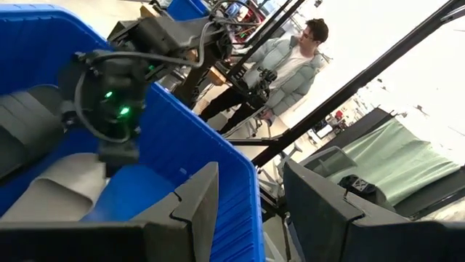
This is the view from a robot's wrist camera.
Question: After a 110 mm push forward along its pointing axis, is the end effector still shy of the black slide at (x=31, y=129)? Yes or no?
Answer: Yes

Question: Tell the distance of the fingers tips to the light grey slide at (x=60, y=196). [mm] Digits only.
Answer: 414

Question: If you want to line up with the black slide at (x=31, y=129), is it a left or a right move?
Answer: left

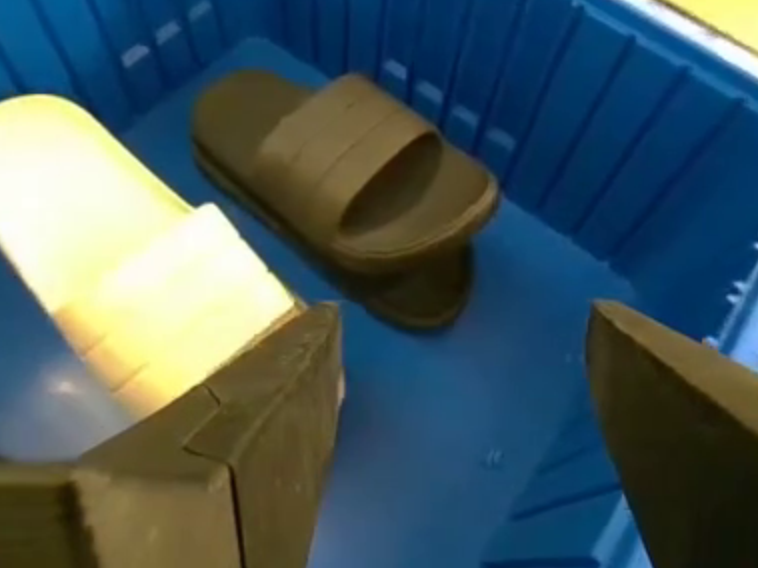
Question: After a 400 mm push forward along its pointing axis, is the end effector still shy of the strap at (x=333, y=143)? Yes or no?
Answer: No

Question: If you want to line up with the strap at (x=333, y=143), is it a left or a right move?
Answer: left

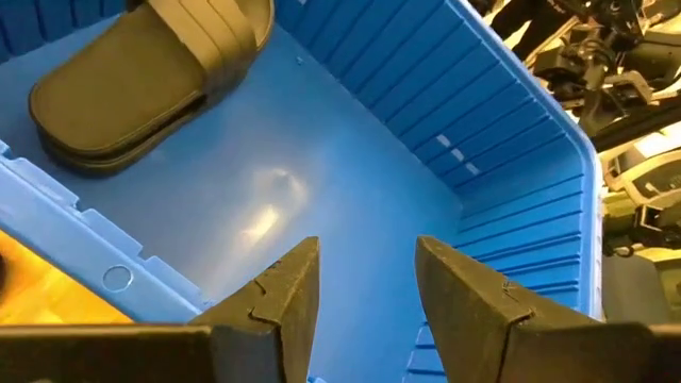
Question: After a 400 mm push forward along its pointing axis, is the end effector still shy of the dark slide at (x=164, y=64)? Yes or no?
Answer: No

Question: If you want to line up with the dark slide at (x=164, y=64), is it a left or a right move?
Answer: left

